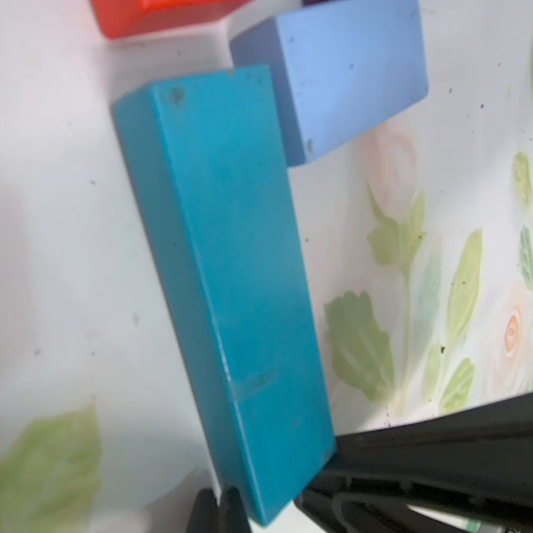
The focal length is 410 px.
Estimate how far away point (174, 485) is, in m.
0.096
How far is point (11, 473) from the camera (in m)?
0.072
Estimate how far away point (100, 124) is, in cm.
7.4
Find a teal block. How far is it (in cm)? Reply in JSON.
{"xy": [231, 283], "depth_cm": 8.0}
